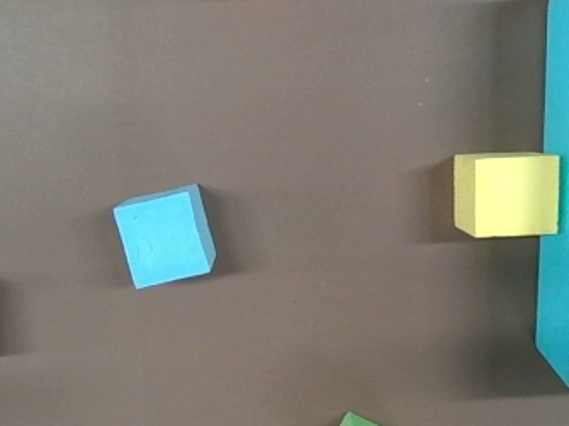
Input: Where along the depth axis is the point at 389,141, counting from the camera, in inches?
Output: about 21.1 inches
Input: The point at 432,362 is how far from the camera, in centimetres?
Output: about 56.1 centimetres
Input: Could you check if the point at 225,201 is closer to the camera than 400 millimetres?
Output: no
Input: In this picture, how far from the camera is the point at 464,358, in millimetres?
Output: about 561 millimetres
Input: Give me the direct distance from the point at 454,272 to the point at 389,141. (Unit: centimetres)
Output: about 12.4 centimetres
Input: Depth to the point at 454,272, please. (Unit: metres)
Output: about 0.552 metres
